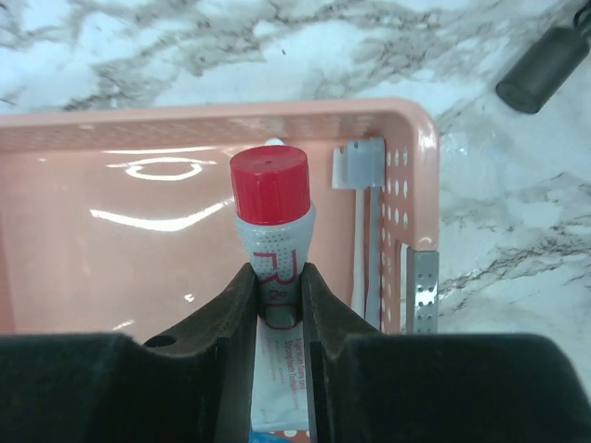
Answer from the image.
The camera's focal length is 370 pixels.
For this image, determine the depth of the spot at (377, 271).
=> ~22.3 cm
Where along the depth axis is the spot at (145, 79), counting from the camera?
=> ~24.2 cm
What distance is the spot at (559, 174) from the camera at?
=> ~22.5 cm
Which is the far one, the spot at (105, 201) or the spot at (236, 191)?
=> the spot at (105, 201)
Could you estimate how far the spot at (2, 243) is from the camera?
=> ~26.1 cm
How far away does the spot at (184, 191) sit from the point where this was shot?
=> ~24.7 cm
